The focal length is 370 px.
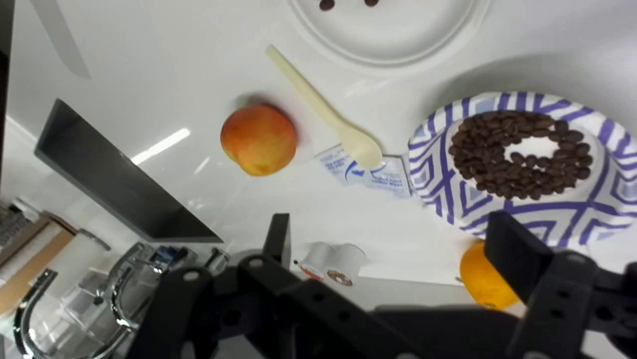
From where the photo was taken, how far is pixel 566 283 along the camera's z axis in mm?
96

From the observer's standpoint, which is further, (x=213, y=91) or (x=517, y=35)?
(x=213, y=91)

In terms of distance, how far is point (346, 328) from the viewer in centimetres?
8.0

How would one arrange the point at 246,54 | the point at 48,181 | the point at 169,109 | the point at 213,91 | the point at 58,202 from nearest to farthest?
the point at 246,54
the point at 213,91
the point at 169,109
the point at 48,181
the point at 58,202

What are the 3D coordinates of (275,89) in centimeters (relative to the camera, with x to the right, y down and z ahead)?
(-4.4, -8.9, 35.4)

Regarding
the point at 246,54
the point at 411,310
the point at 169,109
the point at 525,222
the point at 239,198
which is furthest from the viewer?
the point at 239,198

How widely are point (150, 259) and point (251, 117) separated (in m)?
0.866

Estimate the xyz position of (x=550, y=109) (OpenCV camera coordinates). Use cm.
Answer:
(12.9, -4.0, 20.5)

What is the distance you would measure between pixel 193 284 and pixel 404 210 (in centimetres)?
33.1

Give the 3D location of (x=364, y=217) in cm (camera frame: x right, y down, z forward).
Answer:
(5.4, 4.4, 45.8)

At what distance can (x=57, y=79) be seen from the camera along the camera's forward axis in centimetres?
57.4

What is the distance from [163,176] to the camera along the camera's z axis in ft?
2.250

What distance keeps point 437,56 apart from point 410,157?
0.079 m

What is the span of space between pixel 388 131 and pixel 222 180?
0.330m

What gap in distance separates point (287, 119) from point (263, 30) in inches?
3.66

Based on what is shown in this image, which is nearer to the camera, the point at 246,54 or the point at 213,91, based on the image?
the point at 246,54

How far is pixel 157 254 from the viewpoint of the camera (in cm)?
103.5

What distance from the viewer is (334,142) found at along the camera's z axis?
37.2cm

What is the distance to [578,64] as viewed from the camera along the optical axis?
217 mm

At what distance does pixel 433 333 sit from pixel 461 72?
21.4cm

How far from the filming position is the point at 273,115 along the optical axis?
35.6 cm

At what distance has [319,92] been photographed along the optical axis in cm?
33.0
